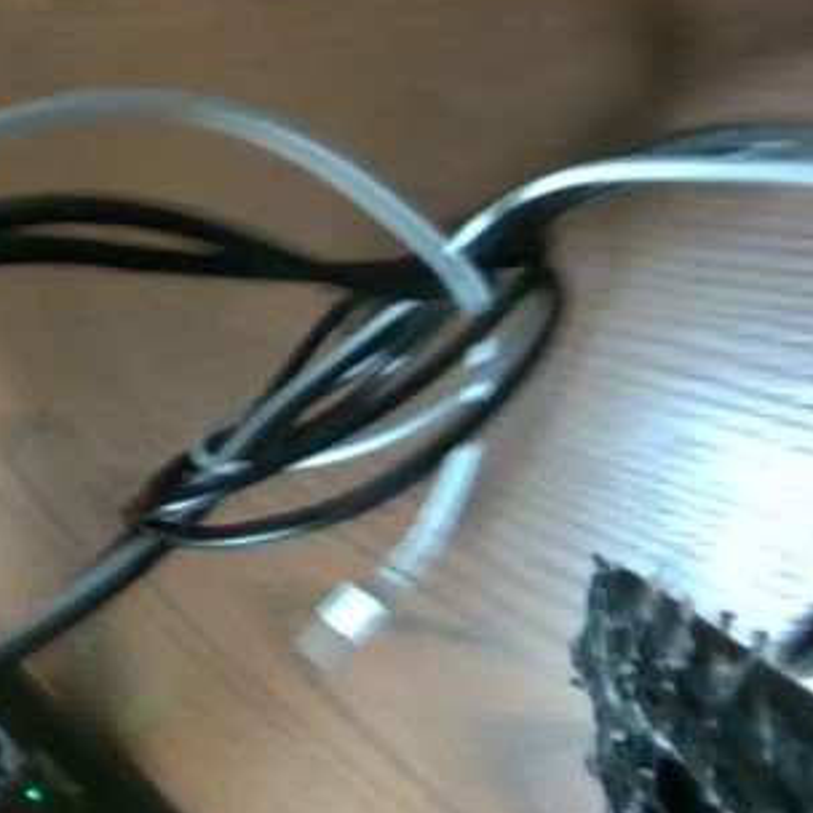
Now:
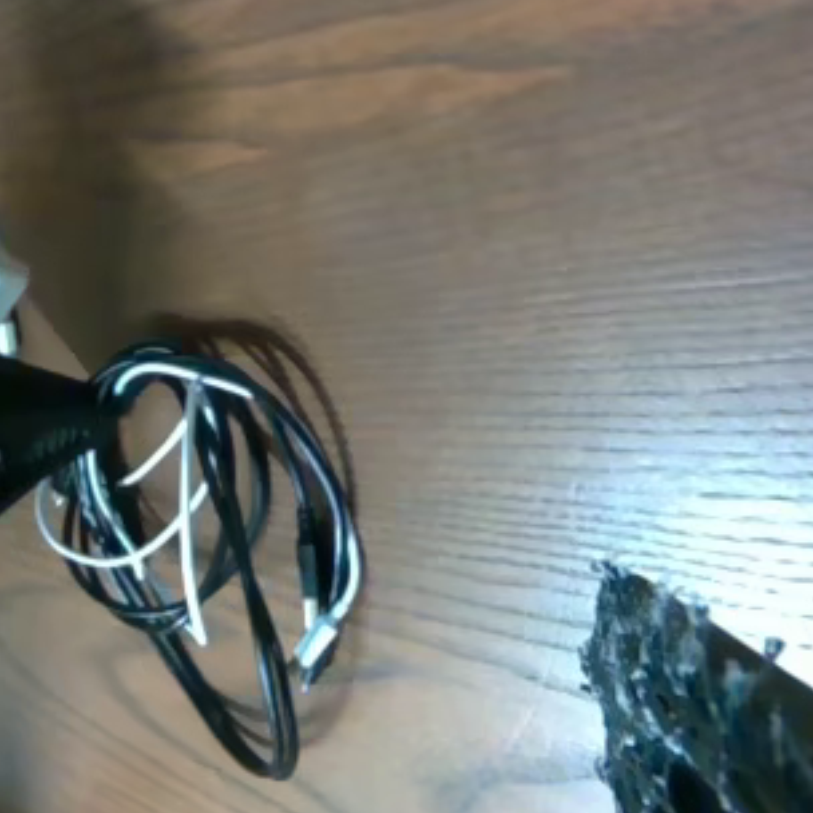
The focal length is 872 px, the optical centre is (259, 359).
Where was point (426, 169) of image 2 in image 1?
out of view
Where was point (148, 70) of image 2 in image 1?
out of view
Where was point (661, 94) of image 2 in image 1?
out of view
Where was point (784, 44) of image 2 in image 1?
out of view
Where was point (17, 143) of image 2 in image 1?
out of view
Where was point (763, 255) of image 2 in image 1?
out of view
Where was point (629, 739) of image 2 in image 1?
on the gripper
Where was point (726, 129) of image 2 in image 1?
out of view
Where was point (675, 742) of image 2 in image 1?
on the gripper
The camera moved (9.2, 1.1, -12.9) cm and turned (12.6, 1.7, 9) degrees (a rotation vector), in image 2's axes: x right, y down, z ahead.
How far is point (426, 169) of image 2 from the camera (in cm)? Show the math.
In image 1: out of view, so can't triangulate
Depth ≈ 25.2 cm
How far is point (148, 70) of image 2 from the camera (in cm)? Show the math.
In image 1: out of view, so can't triangulate
Depth ≈ 32.0 cm
